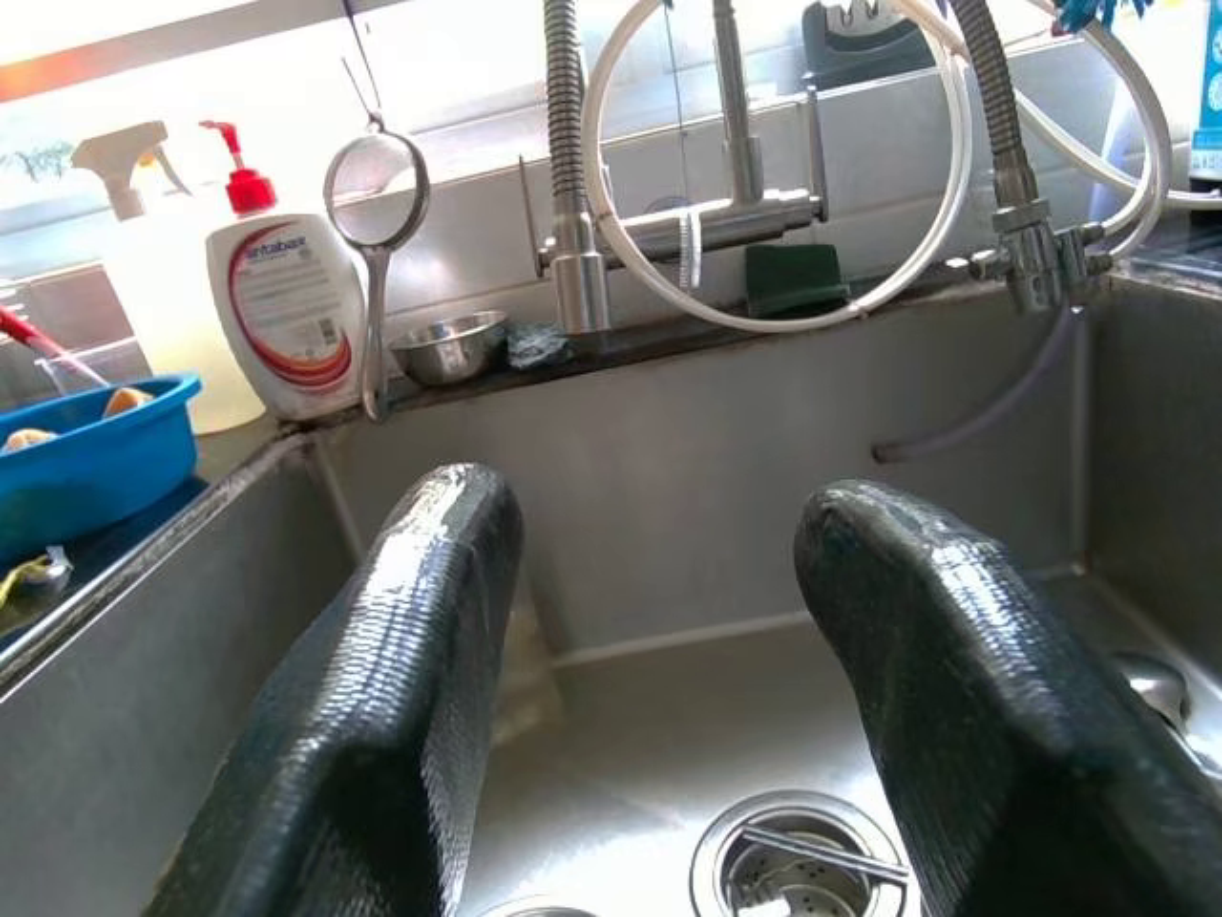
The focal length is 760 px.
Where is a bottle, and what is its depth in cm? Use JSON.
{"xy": [287, 285], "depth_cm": 48.8}
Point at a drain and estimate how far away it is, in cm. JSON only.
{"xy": [745, 877], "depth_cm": 39.8}
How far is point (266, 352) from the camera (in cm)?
49.7
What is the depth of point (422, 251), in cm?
53.8
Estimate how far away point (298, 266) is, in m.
0.487
